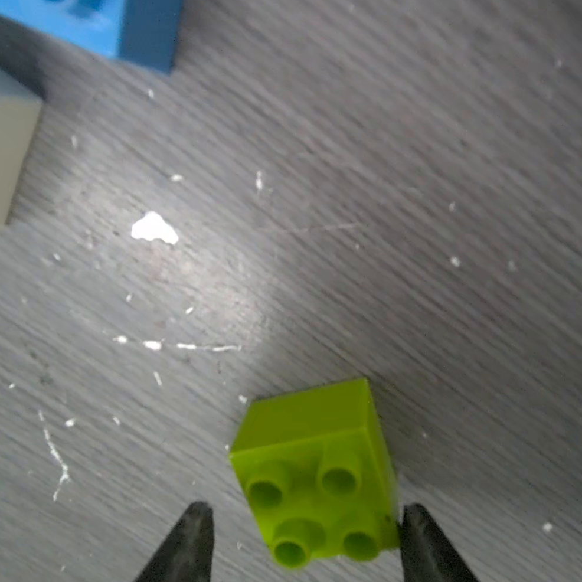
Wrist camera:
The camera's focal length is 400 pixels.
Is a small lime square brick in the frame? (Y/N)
Y
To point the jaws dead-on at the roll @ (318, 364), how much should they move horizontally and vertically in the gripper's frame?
I can't spot any roll.
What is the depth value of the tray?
This photo doesn't show any tray.
